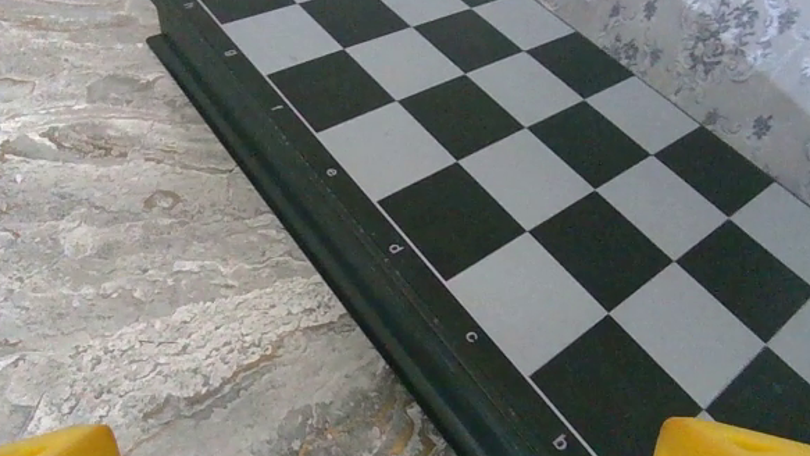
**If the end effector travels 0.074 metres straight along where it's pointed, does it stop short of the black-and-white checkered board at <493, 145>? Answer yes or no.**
Yes.

